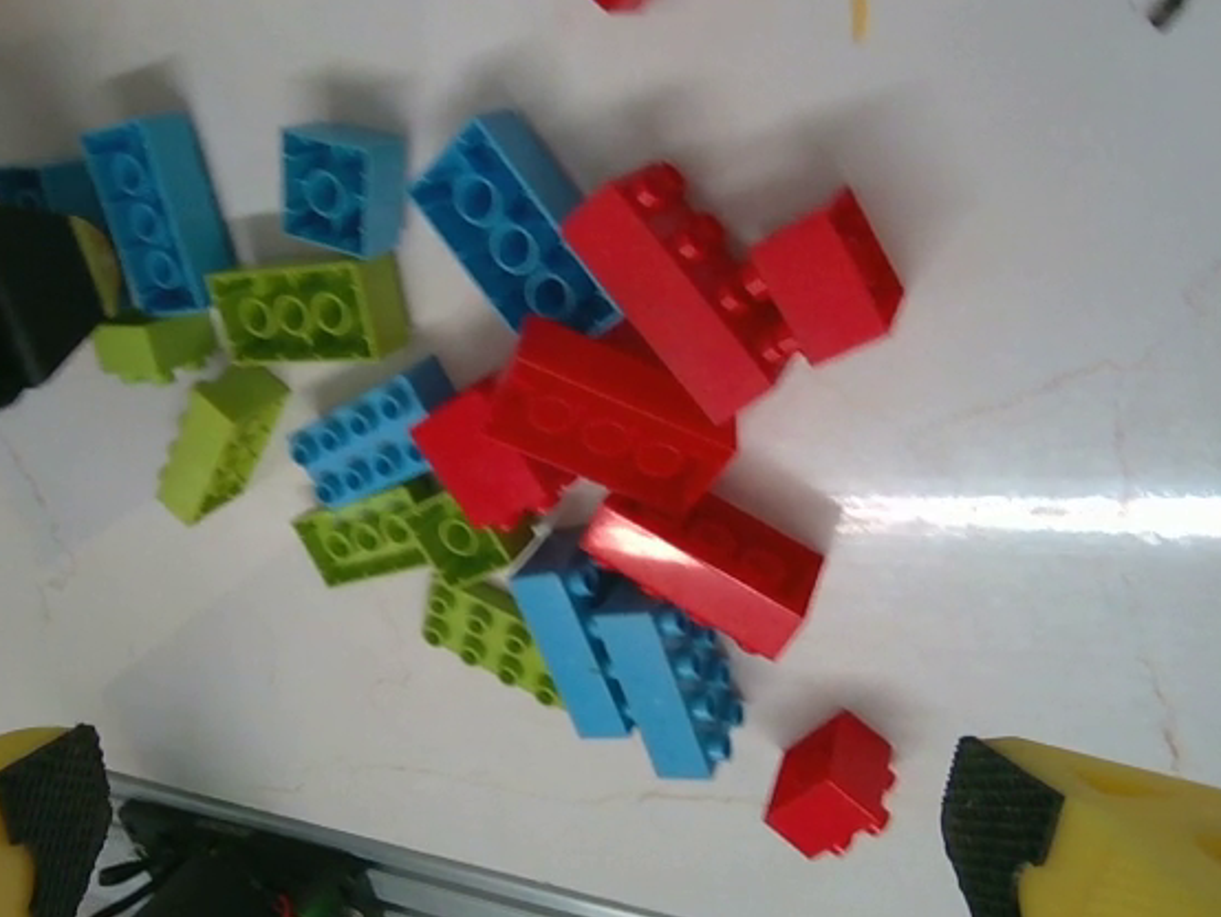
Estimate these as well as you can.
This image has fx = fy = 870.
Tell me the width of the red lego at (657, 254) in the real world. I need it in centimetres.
3.0 cm.
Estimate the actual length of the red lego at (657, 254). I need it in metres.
0.061 m.
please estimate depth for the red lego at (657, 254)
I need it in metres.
0.205 m.
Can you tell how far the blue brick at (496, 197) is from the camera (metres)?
0.227 m.
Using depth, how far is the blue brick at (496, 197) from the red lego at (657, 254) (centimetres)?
4.9 cm.
